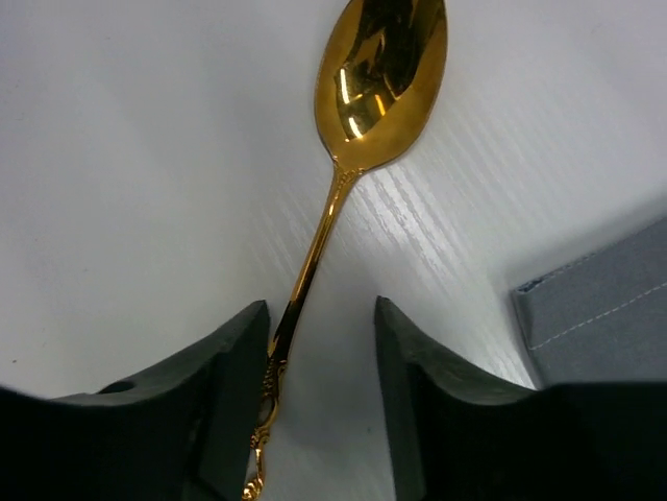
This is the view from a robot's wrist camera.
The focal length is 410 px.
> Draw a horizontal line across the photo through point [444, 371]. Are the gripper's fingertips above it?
Yes
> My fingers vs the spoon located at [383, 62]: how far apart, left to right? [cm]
Right 2.1 cm
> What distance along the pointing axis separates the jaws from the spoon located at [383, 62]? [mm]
Around 55 mm
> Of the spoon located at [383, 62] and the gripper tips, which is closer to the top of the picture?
The spoon located at [383, 62]
